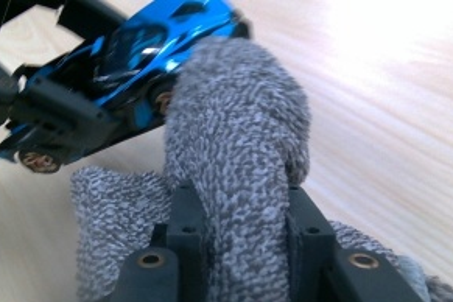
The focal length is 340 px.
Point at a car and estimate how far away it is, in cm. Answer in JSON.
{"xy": [119, 72], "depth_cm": 14.9}
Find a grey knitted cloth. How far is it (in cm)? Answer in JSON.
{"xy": [237, 122], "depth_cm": 8.9}
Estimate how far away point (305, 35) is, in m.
0.281
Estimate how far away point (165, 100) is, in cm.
14.4
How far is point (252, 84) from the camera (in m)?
0.095
